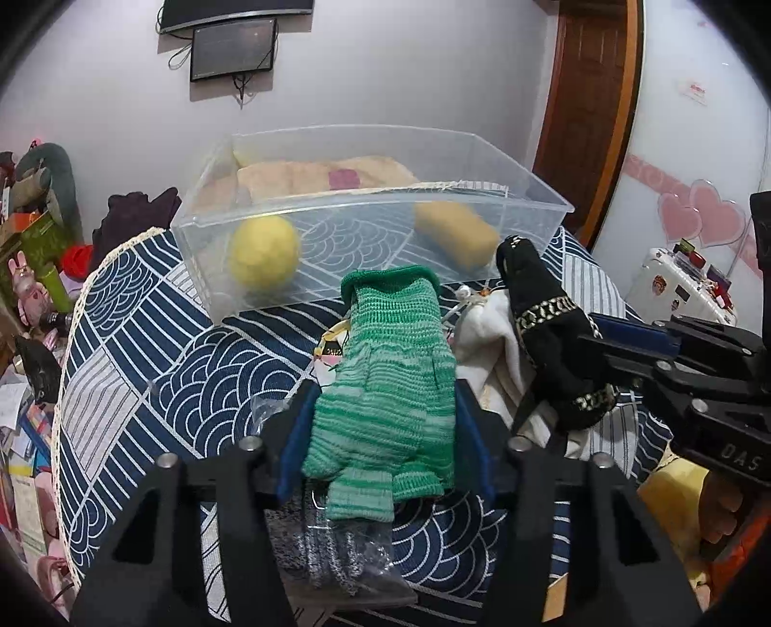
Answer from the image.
measured depth of the yellow soft ball at pixel (263, 257)	0.145 metres
the green knitted glove at pixel (384, 423) width across	0.047 metres
3D dist the green knitted glove at pixel (384, 423) to the yellow soft ball at pixel (263, 257)	0.105 metres
